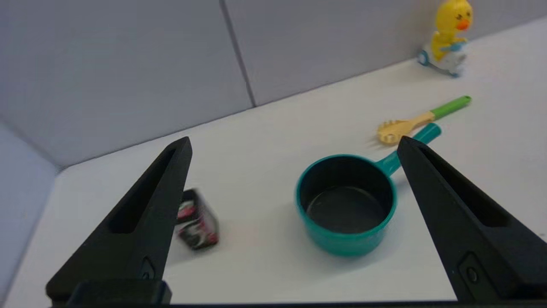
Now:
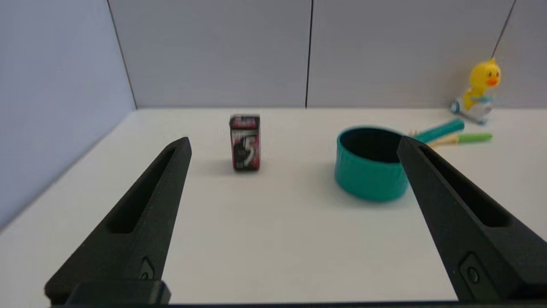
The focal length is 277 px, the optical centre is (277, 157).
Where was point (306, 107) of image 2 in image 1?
[254, 106]
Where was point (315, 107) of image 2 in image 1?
[264, 104]
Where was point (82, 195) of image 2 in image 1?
out of view
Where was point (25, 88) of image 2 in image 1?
out of view
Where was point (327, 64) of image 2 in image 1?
[263, 54]
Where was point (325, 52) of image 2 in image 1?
[255, 41]
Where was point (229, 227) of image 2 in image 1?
out of view
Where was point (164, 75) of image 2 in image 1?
[73, 126]
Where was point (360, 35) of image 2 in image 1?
[293, 8]
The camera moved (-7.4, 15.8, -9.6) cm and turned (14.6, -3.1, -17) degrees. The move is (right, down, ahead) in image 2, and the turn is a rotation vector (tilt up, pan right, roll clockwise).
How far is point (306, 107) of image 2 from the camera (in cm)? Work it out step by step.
Same point in image 1: (254, 106)
Lens distortion: small
With the camera's turn undone = (254, 106) rotated by (-14.6, 3.1, 17) degrees = (274, 174)
Parallax in y = 174 - 107 = 67 px
Pixels from centre = 174 - 157 = 17 px
Depth = (focal length × move down - pixels from centre × move ahead) / parallax = (277 × 15.8 - 17 × (-9.6)) / 67 = (4376.6 - (-163.2)) / 67 = 4539.8 / 67 = 67.8 cm
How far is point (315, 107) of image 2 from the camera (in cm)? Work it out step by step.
Same point in image 1: (264, 104)
Lens distortion: small
With the camera's turn undone = (264, 104) rotated by (-14.6, 3.1, 17) degrees = (284, 175)
Parallax in y = 175 - 107 = 68 px
Pixels from centre = 175 - 157 = 18 px
Depth = (focal length × move down - pixels from centre × move ahead) / parallax = (277 × 15.8 - 18 × (-9.6)) / 68 = (4376.6 - (-172.8)) / 68 = 4549.4 / 68 = 66.9 cm
